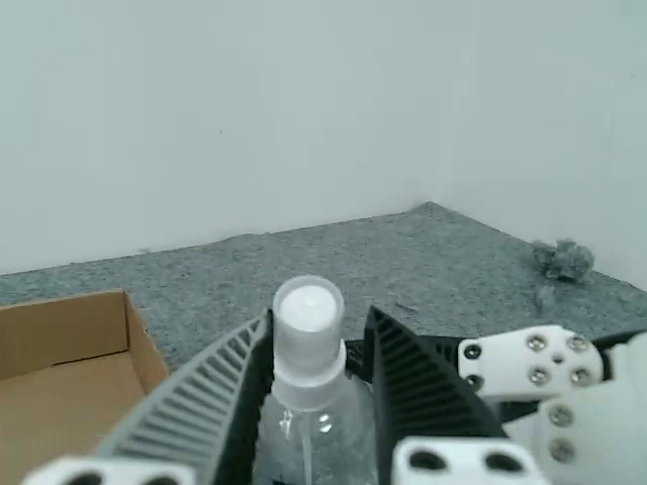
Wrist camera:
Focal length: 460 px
Estimate depth: pixel <570, 259>. Give it in inches. Number only.
22.9

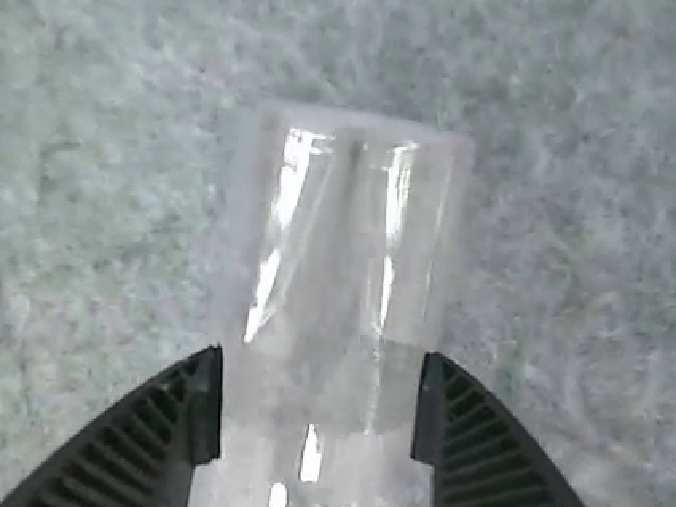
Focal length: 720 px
Estimate depth: pixel <125, 349>. Give it in inches. Number only.
6.4

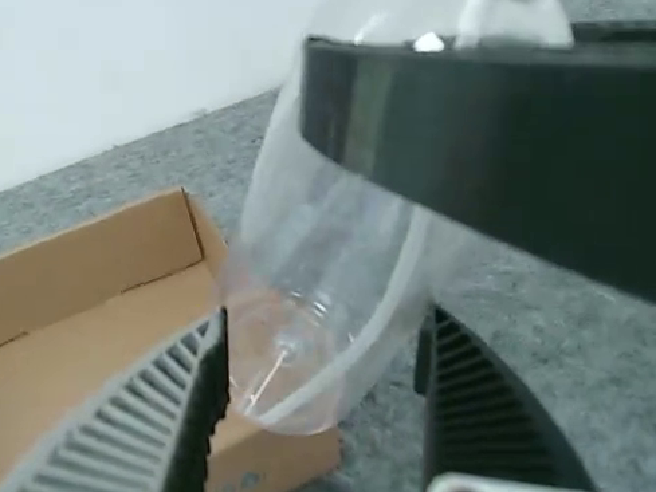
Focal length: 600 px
Estimate depth: pixel <236, 31>. Give it in inches. Number only.
19.9

